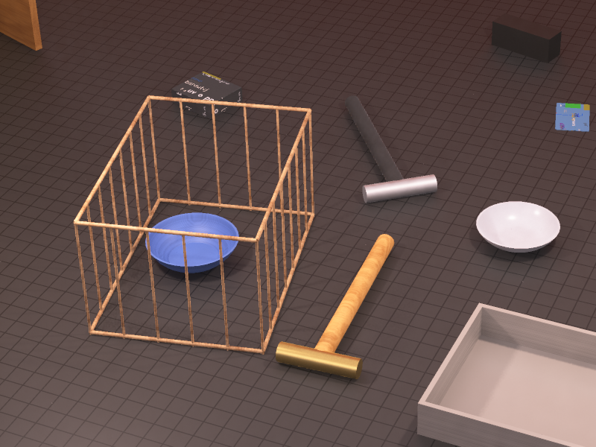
Operator: How much farther from the viewer is the surface at (214, 193) than the surface at (418, 430), in metres?
Robot: 0.46 metres
Operator: Compute the depth of the box at (207, 91) in camera coordinates. Measure in metres.
Robot: 2.52 metres
Operator: Depth-wise, which is further back, the surface at (526, 398) or the bowl at (518, 226)?
Robot: the bowl at (518, 226)
